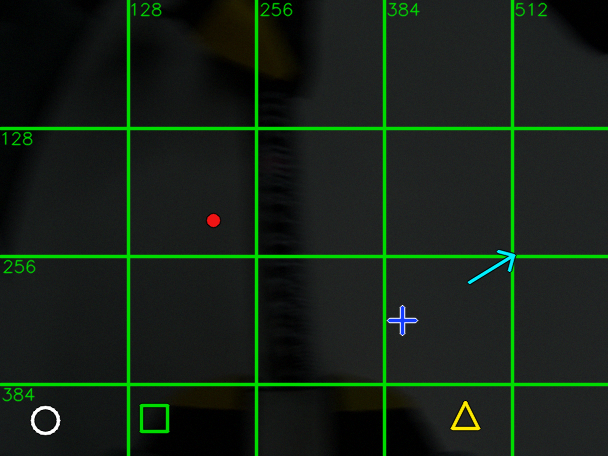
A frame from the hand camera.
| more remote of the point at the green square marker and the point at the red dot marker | the point at the red dot marker |
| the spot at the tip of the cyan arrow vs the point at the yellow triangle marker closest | the point at the yellow triangle marker |
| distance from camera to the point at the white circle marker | 4.3 inches |
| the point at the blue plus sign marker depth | 5.5 inches |
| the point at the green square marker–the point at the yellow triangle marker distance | 5.4 inches |
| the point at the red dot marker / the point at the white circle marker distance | 5.4 inches |
